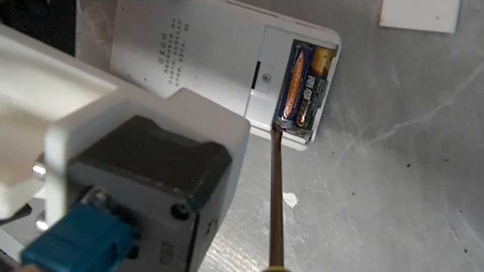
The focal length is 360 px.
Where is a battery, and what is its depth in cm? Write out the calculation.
Pixel: (296, 75)
Opposite edges: (283, 126), (305, 43)
Apparent span = sqrt((305 - 283)^2 + (126 - 43)^2) = 86 px
Actual span ≈ 4.3 cm
Depth = focal length * actual span / apparent span = 360 * 4.3 / 86 = 18.0 cm
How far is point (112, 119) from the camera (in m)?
0.088
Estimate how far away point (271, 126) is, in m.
0.196
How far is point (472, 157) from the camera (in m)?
0.192
